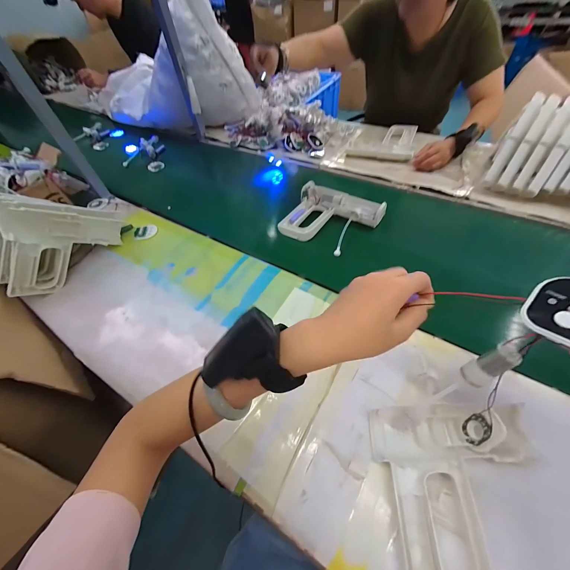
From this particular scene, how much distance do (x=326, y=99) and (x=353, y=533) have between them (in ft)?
5.28

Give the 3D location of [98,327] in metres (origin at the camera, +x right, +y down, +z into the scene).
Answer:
(-0.401, 0.092, 0.546)

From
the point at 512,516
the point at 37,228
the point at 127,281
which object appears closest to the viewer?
the point at 512,516

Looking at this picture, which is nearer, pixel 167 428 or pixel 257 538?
pixel 167 428

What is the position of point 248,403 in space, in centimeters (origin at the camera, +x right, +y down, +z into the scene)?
(-3.7, 12.1, 25.9)

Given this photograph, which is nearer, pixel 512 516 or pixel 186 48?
pixel 512 516

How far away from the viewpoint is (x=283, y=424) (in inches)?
15.03

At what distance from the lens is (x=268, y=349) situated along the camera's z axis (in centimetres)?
20.2

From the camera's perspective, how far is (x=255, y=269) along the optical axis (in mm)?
554

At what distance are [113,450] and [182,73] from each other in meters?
1.02

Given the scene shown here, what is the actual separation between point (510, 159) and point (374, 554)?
83.4 centimetres

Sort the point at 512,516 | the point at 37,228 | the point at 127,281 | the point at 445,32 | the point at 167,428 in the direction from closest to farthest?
the point at 167,428
the point at 512,516
the point at 37,228
the point at 127,281
the point at 445,32

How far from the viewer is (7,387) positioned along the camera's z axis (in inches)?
14.79

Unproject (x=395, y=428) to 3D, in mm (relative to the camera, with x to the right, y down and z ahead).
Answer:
(155, 201, 356)

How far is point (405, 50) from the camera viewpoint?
79.1cm

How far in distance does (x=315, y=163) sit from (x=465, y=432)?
0.76 metres

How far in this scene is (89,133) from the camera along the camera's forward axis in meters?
1.01

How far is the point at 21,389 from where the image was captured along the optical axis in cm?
39.3

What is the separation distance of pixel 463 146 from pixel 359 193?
426 millimetres

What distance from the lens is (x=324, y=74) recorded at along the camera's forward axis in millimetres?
1422

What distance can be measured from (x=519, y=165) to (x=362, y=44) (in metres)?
0.64

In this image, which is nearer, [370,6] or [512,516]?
[512,516]

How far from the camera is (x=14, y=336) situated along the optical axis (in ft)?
1.67
